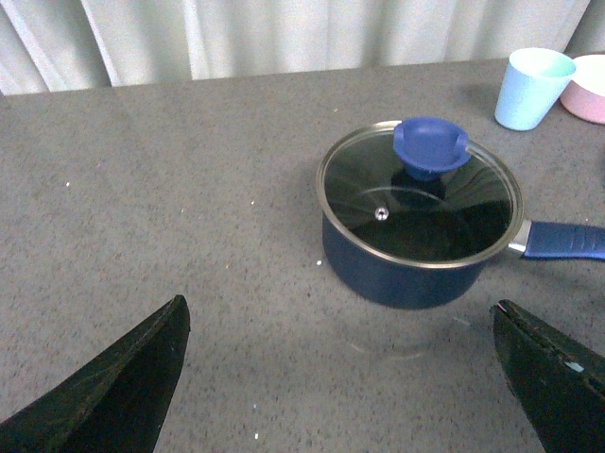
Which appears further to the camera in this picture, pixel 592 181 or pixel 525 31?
pixel 525 31

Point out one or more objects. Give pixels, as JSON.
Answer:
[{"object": "pot", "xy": [406, 278]}]

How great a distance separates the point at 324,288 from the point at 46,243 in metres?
0.298

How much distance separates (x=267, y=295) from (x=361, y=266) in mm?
97

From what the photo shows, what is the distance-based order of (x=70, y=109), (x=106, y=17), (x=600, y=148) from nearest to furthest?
(x=600, y=148) → (x=106, y=17) → (x=70, y=109)

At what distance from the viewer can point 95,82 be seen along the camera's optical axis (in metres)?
0.610

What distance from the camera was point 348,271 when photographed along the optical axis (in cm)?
32.6

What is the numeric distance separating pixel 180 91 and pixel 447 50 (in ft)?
1.465

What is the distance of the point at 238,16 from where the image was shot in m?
0.558

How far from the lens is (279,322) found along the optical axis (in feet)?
1.088

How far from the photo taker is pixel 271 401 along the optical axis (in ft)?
0.949

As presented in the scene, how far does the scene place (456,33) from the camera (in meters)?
0.612

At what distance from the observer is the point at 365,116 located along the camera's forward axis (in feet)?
1.744

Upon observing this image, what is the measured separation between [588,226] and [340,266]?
19.4 centimetres

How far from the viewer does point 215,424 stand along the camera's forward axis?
0.280 meters

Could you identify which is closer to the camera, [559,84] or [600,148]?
[559,84]

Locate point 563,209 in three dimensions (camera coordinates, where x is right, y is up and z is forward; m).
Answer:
(0.290, 0.025, 0.413)

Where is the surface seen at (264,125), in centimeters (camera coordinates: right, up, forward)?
(-5.2, 14.8, 52.3)
